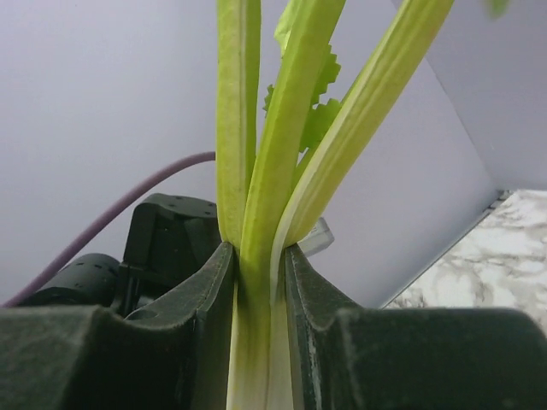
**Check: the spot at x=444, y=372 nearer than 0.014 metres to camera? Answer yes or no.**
No

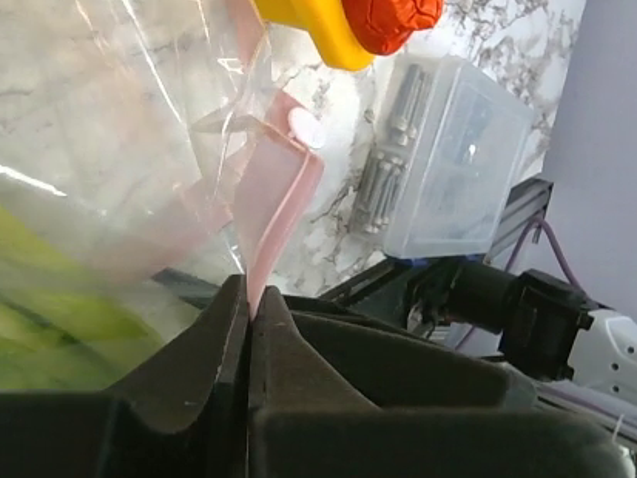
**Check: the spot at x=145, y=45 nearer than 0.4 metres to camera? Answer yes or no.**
Yes

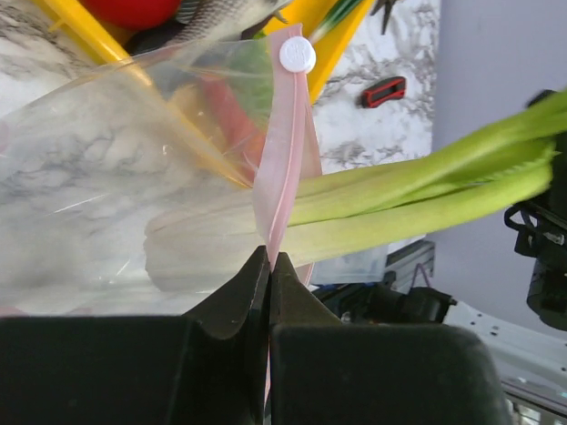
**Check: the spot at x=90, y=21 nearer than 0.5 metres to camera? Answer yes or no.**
Yes

